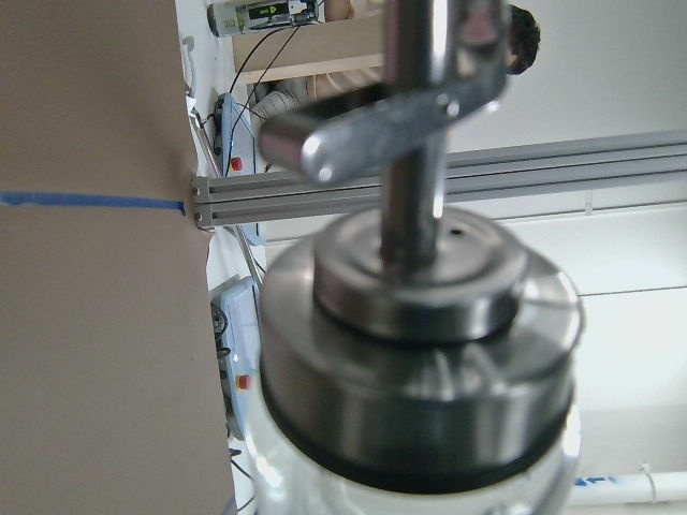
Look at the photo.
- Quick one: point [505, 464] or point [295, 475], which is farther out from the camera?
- point [295, 475]
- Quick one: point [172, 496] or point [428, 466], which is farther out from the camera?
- point [172, 496]
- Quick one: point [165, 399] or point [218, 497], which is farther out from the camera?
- point [218, 497]
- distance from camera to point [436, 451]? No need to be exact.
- approx. 14 cm
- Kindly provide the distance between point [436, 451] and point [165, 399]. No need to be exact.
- approx. 45 cm
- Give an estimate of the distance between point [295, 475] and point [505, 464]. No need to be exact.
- approx. 7 cm
